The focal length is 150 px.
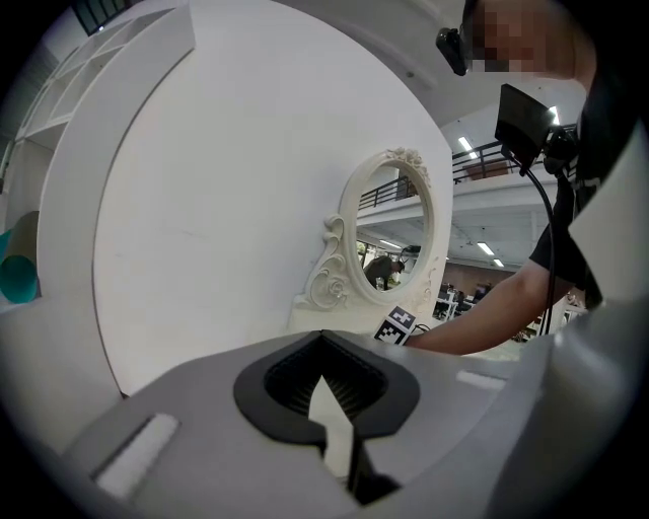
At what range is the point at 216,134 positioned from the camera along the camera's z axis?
363mm

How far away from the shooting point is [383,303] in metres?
0.582

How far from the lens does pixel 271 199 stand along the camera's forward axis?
0.452 meters

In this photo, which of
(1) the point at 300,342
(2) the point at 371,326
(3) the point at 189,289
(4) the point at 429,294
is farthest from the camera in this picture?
(4) the point at 429,294

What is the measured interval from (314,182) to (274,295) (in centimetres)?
40.2

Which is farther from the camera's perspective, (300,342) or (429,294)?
(429,294)

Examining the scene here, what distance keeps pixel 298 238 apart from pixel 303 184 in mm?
182

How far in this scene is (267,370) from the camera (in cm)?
6.0

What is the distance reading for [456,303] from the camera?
3847 millimetres

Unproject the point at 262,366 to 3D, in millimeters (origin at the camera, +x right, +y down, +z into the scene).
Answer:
(-28, 54, 63)

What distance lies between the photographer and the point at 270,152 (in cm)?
43.2

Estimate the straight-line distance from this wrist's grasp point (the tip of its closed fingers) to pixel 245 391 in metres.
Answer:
0.075

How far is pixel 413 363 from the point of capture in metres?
0.061

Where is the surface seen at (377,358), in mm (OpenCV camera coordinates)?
(30, 53, 69)

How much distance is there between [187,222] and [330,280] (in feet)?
1.603

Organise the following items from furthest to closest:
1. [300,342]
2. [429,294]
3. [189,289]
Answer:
[429,294], [189,289], [300,342]

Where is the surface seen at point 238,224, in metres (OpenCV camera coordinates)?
(-0.248, -0.098, 0.429)

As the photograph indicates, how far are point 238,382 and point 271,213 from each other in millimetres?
466

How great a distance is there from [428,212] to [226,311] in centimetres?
97.0

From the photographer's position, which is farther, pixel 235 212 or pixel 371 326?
pixel 371 326

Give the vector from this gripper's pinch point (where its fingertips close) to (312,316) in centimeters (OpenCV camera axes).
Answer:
(-3.4, 15.0, 38.8)

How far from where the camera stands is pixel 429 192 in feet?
2.055

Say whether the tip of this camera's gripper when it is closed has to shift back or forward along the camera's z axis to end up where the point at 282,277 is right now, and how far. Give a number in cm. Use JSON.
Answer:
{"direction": "forward", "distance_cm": 37.9}

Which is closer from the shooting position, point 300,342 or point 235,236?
point 300,342

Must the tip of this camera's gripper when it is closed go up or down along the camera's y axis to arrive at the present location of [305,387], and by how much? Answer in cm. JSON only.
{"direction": "down", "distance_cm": 3.4}

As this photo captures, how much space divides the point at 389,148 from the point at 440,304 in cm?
556.9

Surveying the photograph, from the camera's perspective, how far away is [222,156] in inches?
15.10
